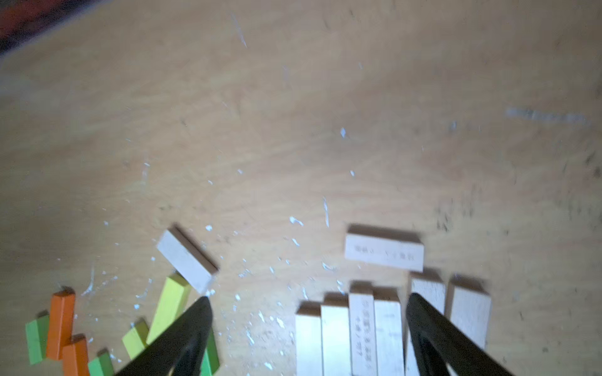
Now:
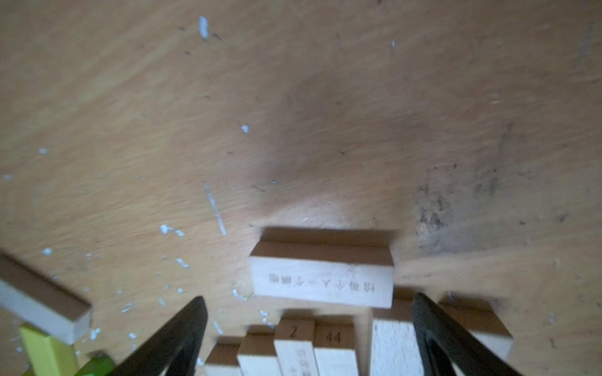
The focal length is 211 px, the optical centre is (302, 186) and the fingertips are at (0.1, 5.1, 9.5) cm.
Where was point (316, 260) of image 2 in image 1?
[382, 238]
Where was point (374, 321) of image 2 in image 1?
[412, 280]
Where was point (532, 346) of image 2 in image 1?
[510, 317]
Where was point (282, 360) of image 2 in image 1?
[352, 310]
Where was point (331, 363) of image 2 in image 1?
[384, 313]
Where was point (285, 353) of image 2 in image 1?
[354, 304]
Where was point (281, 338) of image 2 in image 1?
[353, 293]
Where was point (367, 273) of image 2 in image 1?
[409, 248]
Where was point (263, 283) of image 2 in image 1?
[351, 251]
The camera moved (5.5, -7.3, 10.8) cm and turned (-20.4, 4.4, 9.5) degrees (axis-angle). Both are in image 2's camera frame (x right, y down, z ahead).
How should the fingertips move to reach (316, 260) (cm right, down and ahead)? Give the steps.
In image 1: (382, 238)
Lens distortion: small
Without the rotation = (382, 238) rotated by (20.4, -4.4, -9.5) degrees = (364, 150)
Parallax in y = 150 - 260 = -110 px
Pixels from centre = 150 - 186 = -36 px
Depth = (focal length * move down - pixels from centre * move ahead) / parallax = (211 * (-7.3) - (-36) * 10.8) / (-110) = (-1540.3 - (-388.8)) / (-110) = -1151.5 / (-110) = 10.5 cm
Right of the camera ~ 0.7 cm
Down from the camera ~ 3.4 cm
From the fingertips = (right, down, depth) - fingertips = (0.7, 3.4, 10.5) - (0.1, 5.1, 9.5) = (0.6, -1.7, 1.0) cm
Is that point where the fingertips would close? no
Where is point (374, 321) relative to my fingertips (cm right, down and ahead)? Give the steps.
In image 1: (412, 280)
Lens distortion: small
Without the rotation = (412, 280) rotated by (20.4, -4.4, -9.5) degrees = (392, 182)
Parallax in y = 182 - 321 = -139 px
Pixels from centre = 182 - 186 = -4 px
Depth = (focal length * move down - pixels from centre * move ahead) / parallax = (211 * (-7.3) - (-4) * 10.8) / (-139) = (-1540.3 - (-43.2)) / (-139) = -1497.1 / (-139) = 10.8 cm
Right of the camera ~ 3.7 cm
Down from the camera ~ 6.4 cm
From the fingertips = (right, down, depth) - fingertips = (3.7, 6.4, 10.8) - (0.1, 5.1, 9.5) = (3.6, 1.3, 1.3) cm
Is that point where the fingertips would close? maybe
